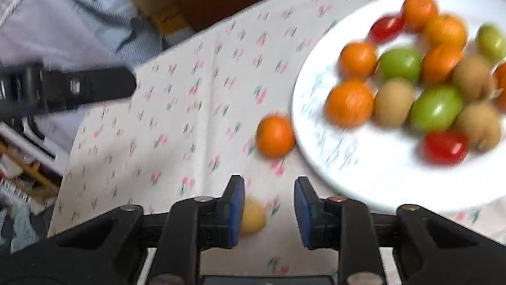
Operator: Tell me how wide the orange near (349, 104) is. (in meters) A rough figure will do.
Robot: 0.03 m
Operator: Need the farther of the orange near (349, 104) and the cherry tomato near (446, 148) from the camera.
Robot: the orange
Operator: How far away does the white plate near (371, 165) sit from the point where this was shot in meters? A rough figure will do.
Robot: 0.19 m
